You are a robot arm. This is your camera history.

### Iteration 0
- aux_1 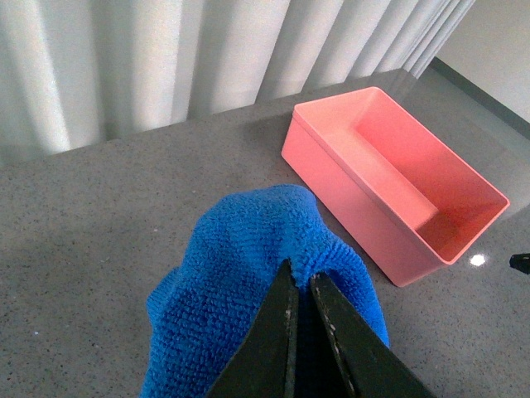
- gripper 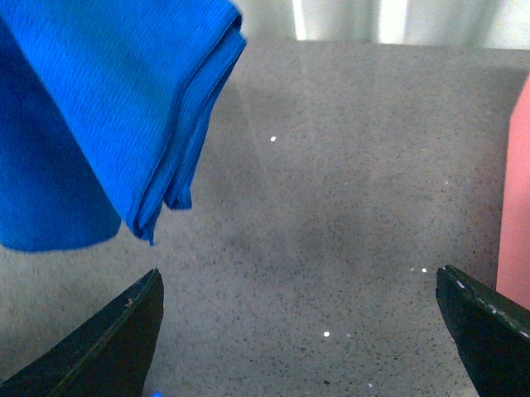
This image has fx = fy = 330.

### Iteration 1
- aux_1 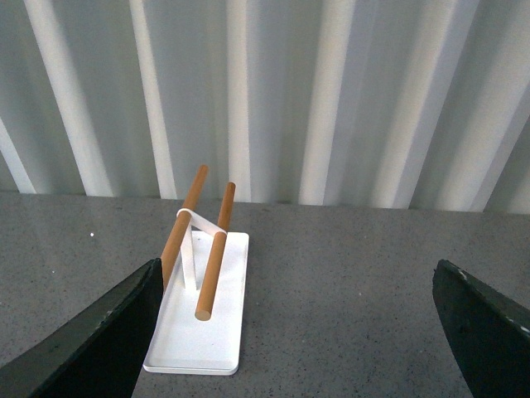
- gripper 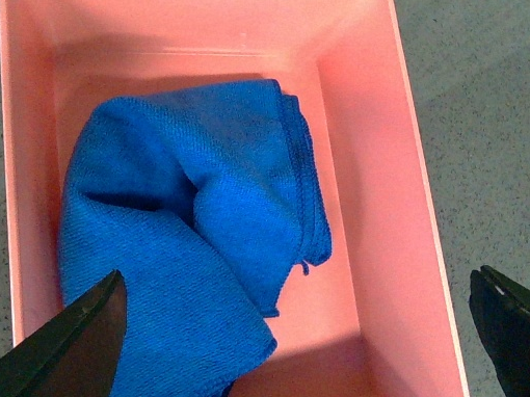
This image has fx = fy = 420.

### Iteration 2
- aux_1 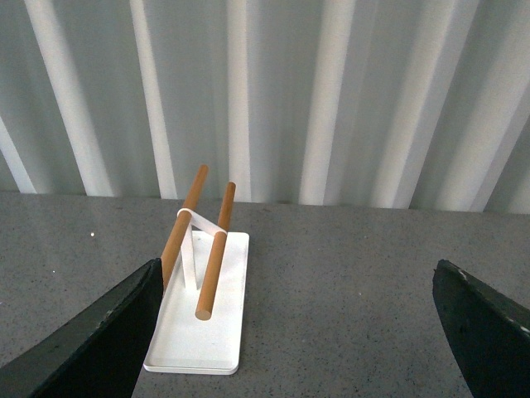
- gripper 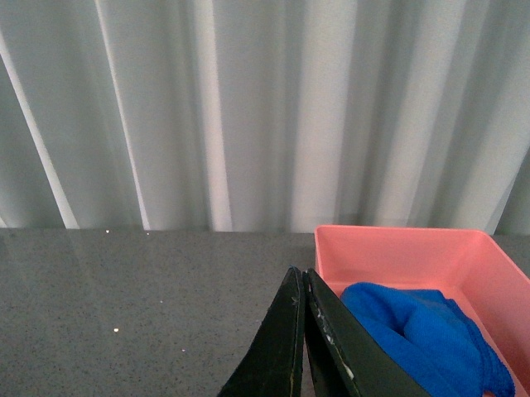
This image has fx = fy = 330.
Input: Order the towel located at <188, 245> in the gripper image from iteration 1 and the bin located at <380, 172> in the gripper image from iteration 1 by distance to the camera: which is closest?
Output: The towel
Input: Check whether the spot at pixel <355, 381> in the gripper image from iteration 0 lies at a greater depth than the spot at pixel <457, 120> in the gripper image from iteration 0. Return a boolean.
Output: False
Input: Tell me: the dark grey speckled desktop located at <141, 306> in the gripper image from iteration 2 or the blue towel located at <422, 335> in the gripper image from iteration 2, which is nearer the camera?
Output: The blue towel
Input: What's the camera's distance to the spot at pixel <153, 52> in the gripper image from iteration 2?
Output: 51.7 centimeters
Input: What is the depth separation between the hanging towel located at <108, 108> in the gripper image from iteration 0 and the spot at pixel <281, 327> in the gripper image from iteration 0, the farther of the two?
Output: 15.6 centimeters
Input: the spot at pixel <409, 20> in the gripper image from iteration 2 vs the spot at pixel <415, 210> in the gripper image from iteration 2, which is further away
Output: The spot at pixel <415, 210> in the gripper image from iteration 2
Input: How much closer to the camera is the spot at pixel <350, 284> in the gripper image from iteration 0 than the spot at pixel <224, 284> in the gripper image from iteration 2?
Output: 21.3 centimeters
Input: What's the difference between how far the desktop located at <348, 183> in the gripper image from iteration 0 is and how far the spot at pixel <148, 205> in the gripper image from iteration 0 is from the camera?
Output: 23.4 centimeters
